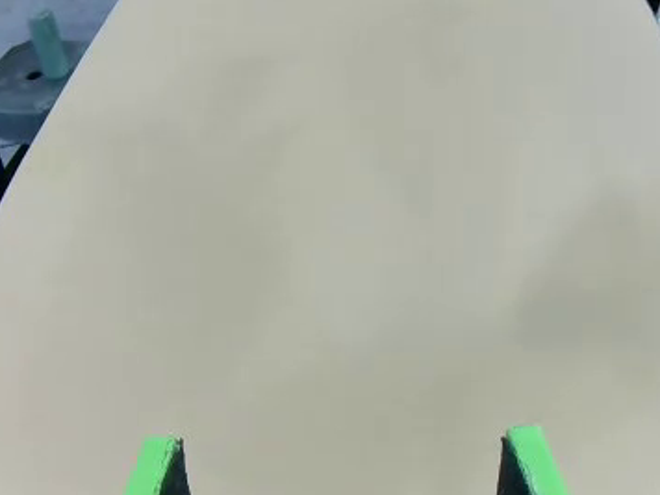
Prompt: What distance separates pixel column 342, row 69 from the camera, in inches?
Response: Approximately 23.3 in

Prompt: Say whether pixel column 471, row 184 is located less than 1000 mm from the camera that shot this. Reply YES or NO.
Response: YES

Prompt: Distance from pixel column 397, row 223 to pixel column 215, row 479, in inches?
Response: Approximately 8.6 in

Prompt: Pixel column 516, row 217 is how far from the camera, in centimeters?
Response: Approximately 48.1 cm

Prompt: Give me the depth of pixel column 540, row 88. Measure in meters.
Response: Approximately 0.583 m

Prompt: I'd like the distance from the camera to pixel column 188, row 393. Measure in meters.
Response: Approximately 0.389 m

